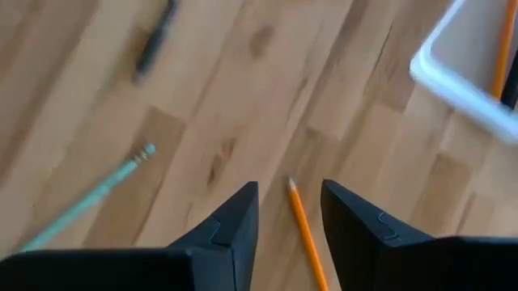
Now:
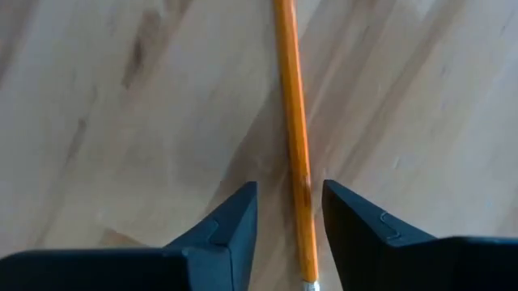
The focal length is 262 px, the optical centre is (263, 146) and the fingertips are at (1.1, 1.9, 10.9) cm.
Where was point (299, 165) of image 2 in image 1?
[299, 205]
